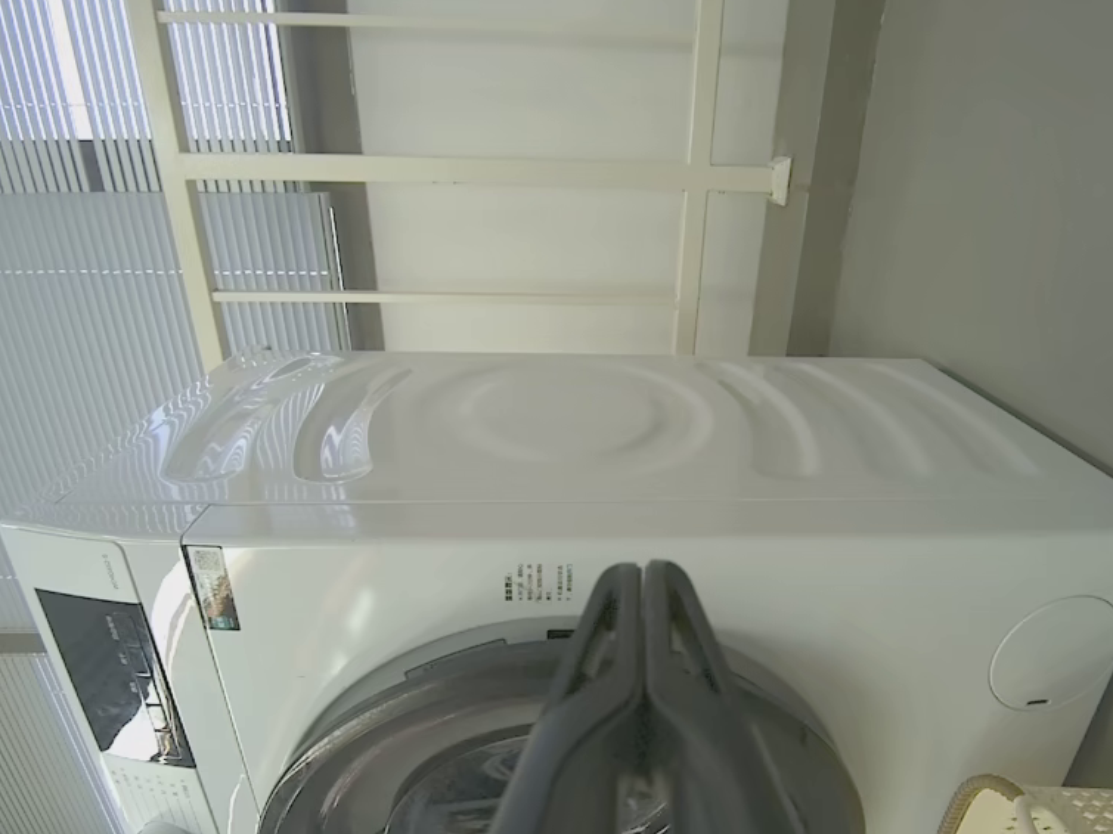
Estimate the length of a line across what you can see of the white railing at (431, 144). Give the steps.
Actual size ≈ 81.0 cm
Opposite edges: (154, 152), (713, 136)
Apparent size = √((713 − 154)² + (152 − 136)²) = 559 px
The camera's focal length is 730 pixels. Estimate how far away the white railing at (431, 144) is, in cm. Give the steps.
Distance from the camera = focal length × actual size / apparent size = 730 × 81.0 / 559 = 105.8 cm
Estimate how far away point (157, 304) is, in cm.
113.7
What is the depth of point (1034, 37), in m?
0.69
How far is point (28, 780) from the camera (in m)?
1.49
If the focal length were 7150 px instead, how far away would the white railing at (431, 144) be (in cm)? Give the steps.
Distance from the camera = focal length × actual size / apparent size = 7150 × 81.0 / 559 = 1036.0 cm
